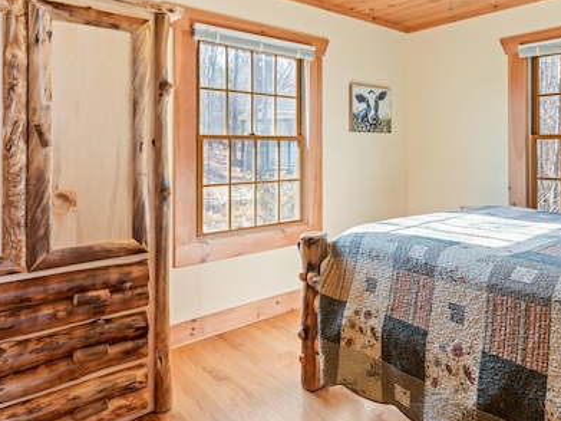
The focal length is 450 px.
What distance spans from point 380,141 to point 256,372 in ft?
7.97

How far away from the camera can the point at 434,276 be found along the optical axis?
5.64ft

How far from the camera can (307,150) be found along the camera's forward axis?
144 inches

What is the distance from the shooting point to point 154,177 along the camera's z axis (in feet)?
7.32

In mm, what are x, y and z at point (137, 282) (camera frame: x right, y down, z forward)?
(-652, 329, 2210)

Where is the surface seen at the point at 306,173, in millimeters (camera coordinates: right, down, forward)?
(228, -314, 3693)

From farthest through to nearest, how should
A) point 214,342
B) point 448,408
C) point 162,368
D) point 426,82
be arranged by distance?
1. point 426,82
2. point 214,342
3. point 162,368
4. point 448,408

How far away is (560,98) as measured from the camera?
10.6 ft

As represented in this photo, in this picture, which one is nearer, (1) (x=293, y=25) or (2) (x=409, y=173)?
(1) (x=293, y=25)

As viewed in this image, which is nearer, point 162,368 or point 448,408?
point 448,408

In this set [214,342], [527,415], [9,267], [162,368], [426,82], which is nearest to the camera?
[527,415]

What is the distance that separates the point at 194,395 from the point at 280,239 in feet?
4.61

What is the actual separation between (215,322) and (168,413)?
992 millimetres

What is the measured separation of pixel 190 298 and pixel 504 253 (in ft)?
7.02

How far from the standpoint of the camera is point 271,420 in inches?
85.4

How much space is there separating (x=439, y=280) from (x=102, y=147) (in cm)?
157

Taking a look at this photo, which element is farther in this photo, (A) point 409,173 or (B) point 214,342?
(A) point 409,173

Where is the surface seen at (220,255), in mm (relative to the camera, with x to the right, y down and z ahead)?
(-408, 309, 3271)

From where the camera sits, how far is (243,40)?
10.5ft

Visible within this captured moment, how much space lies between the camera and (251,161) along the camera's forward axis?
3.43 meters

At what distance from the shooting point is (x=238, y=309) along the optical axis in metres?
3.39

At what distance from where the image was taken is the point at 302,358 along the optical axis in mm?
2401

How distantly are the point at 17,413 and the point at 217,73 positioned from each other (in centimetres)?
223
